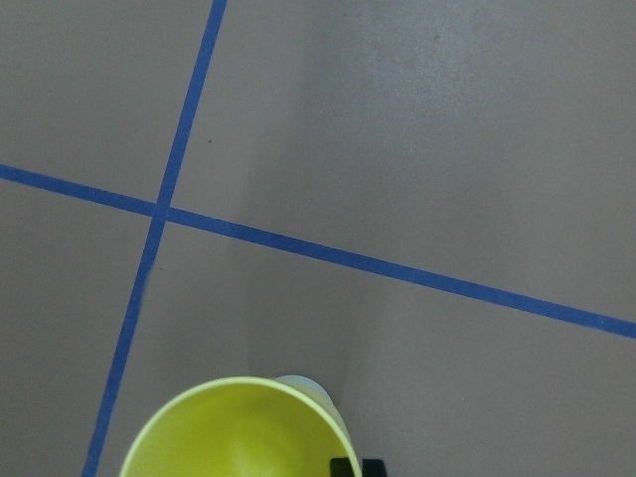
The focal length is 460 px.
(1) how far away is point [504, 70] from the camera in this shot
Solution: 32 centimetres.
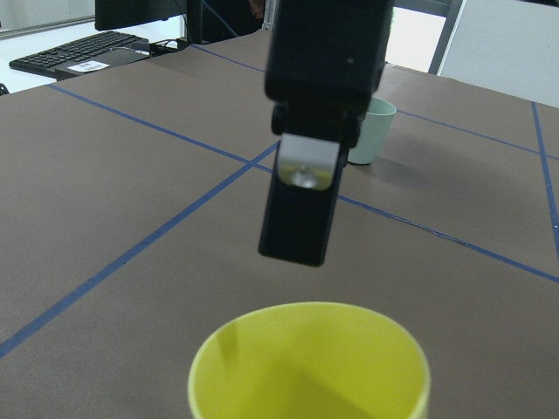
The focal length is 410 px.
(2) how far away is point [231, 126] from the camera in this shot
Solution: 65 centimetres.
